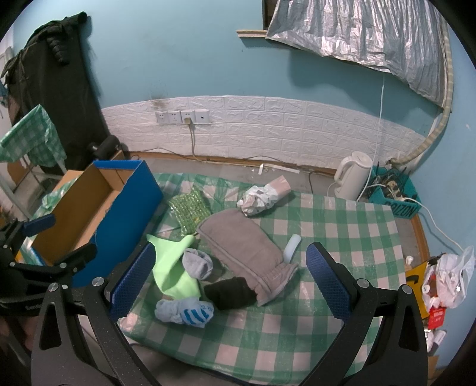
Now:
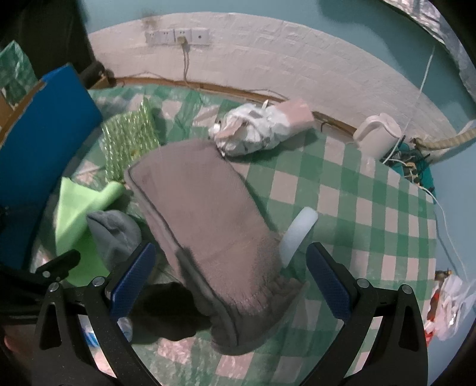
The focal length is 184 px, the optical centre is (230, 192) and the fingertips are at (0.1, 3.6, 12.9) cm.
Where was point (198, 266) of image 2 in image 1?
[246, 264]
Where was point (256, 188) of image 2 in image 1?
[266, 230]
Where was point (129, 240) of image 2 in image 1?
[209, 260]
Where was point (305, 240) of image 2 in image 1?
[296, 251]
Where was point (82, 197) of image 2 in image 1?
[167, 245]
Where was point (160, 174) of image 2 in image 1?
[217, 228]
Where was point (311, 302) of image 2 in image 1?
[307, 283]
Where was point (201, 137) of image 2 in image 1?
[232, 207]
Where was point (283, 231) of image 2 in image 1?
[283, 248]
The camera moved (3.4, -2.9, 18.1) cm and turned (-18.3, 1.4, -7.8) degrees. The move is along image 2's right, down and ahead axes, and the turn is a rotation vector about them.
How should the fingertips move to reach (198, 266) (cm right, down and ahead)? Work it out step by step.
Match in image 1: (246, 264)
Lens distortion: too large to triangulate
Estimated depth ≈ 12.4 cm
Right of the camera ≈ -2.3 cm
Down from the camera ≈ 5.4 cm
From the fingertips = (right, down, depth) - fingertips = (-2.3, 5.4, 12.4) - (0.1, 3.6, 12.9) = (-2.4, 1.8, -0.5) cm
Would the fingertips close on that exact spot? maybe
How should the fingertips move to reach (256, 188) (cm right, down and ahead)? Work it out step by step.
Match in image 1: (266, 230)
Lens distortion: too large to triangulate
Estimated depth ≈ 20.2 cm
Right of the camera = (x - centre x) * depth / focal length = (256 - 230) * 20.2 / 184 = 2.9 cm
Down from the camera = (y - centre y) * depth / focal length = (188 - 192) * 20.2 / 184 = -0.4 cm
From the fingertips = (right, down, depth) - fingertips = (2.9, -0.4, 20.2) - (0.1, 3.6, 12.9) = (2.8, -4.0, 7.3) cm
Would the fingertips close on that exact spot? no
